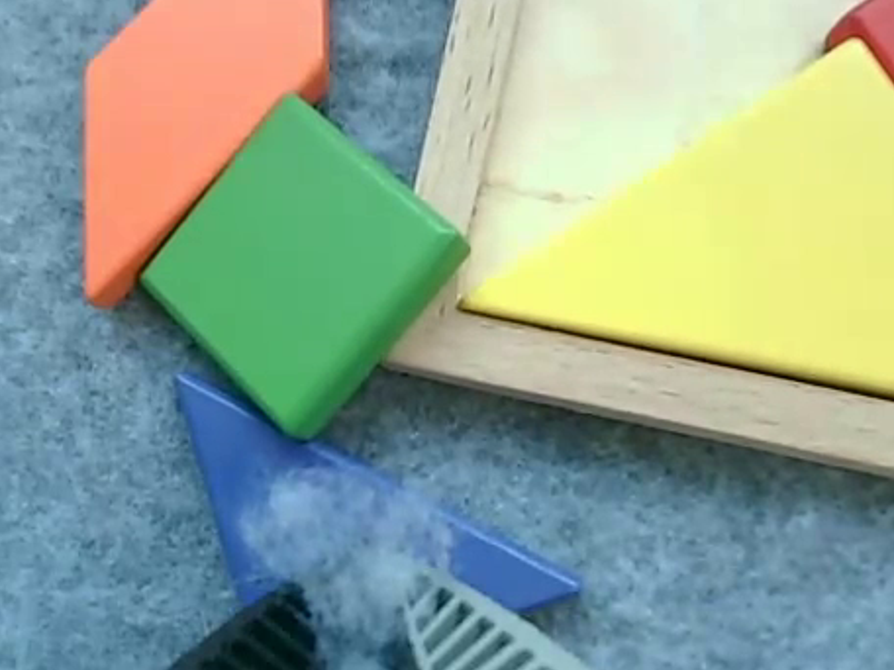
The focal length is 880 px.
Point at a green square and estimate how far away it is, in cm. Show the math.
Location: (308, 259)
Opposite edges: (220, 362), (383, 166)
Apparent size = √((383 - 220)² + (362 - 166)²) = 255 px
Actual size ≈ 3.5 cm
Distance from the camera = focal length · actual size / apparent size = 880 · 3.5 / 255 = 12.1 cm
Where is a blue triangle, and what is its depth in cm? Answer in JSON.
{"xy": [242, 449], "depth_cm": 12.4}
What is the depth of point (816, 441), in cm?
12.1
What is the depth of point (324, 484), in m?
0.12
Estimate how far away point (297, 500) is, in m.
0.12
